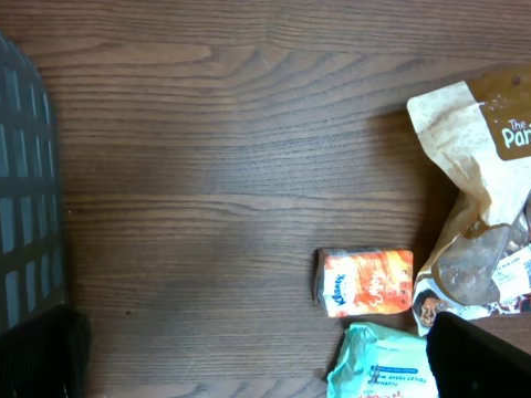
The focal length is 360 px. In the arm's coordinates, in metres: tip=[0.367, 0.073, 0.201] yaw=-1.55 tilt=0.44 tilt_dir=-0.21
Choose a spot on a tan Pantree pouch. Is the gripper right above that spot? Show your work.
Tan Pantree pouch: pixel (496, 122)
Spot straight below the gripper: (227, 233)
Gap right in the picture ~ 0.183 m
Gap up in the picture ~ 0.085 m
Picture right, in the arm's axes = (cos(yaw), sin(yaw)) = (cos(-1.55), sin(-1.55)) = (0.021, -1.000)
Picture up, in the arm's axes = (-sin(yaw), cos(yaw)) = (1.000, 0.021)
Move = gap right * picture right + gap up * picture up = 0.183 * (0.021, -1.000) + 0.085 * (1.000, 0.021) = (0.089, -0.181) m
Goal = tip + move = (0.367, 0.073) + (0.089, -0.181) = (0.456, -0.108) m
Distance to move = sqrt(0.089**2 + (-0.181)**2) = 0.202 m
Lined up (within 0.02 m)? 0.202 >= 0.02, so no
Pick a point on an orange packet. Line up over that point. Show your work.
Orange packet: pixel (363, 275)
Spot straight below the gripper: (227, 233)
Gap right in the picture ~ 0.108 m
Gap up in the picture ~ -0.031 m
Picture right, in the arm's axes = (cos(yaw), sin(yaw)) = (cos(-1.55), sin(-1.55)) = (0.021, -1.000)
Picture up, in the arm's axes = (-sin(yaw), cos(yaw)) = (1.000, 0.021)
Move = gap right * picture right + gap up * picture up = 0.108 * (0.021, -1.000) + (-0.031) * (1.000, 0.021) = (-0.029, -0.109) m
Goal = tip + move = (0.367, 0.073) + (-0.029, -0.109) = (0.338, -0.036) m
Distance to move = sqrt((-0.029)**2 + (-0.109)**2) = 0.113 m
Already lined up (within 0.02 m)? 0.113 >= 0.02, so no
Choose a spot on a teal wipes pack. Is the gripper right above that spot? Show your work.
Teal wipes pack: pixel (381, 370)
Spot straight below the gripper: (227, 233)
Gap right in the picture ~ 0.126 m
Gap up in the picture ~ -0.111 m
Picture right, in the arm's axes = (cos(yaw), sin(yaw)) = (cos(-1.55), sin(-1.55)) = (0.021, -1.000)
Picture up, in the arm's axes = (-sin(yaw), cos(yaw)) = (1.000, 0.021)
Move = gap right * picture right + gap up * picture up = 0.126 * (0.021, -1.000) + (-0.111) * (1.000, 0.021) = (-0.108, -0.128) m
Goal = tip + move = (0.367, 0.073) + (-0.108, -0.128) = (0.259, -0.055) m
Distance to move = sqrt((-0.108)**2 + (-0.128)**2) = 0.167 m
Lined up (within 0.02 m)? 0.167 >= 0.02, so no
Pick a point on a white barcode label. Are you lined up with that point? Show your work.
White barcode label: pixel (518, 276)
Spot straight below the gripper: (227, 233)
Gap right in the picture ~ 0.246 m
Gap up in the picture ~ -0.035 m
Picture right, in the arm's axes = (cos(yaw), sin(yaw)) = (cos(-1.55), sin(-1.55)) = (0.021, -1.000)
Picture up, in the arm's axes = (-sin(yaw), cos(yaw)) = (1.000, 0.021)
Move = gap right * picture right + gap up * picture up = 0.246 * (0.021, -1.000) + (-0.035) * (1.000, 0.021) = (-0.030, -0.247) m
Goal = tip + move = (0.367, 0.073) + (-0.030, -0.247) = (0.337, -0.174) m
Distance to move = sqrt((-0.030)**2 + (-0.247)**2) = 0.249 m
Lined up (within 0.02 m)? 0.249 >= 0.02, so no
